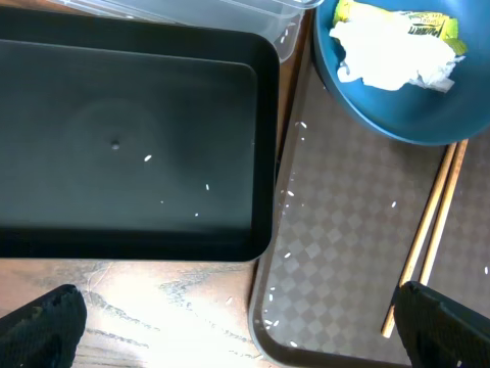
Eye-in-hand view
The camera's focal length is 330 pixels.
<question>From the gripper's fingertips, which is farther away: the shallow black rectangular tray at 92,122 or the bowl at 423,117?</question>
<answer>bowl</answer>
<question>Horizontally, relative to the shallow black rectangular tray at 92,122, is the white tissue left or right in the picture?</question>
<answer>right</answer>
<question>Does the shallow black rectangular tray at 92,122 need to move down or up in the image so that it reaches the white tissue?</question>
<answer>up</answer>
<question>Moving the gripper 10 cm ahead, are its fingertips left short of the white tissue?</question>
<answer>yes</answer>
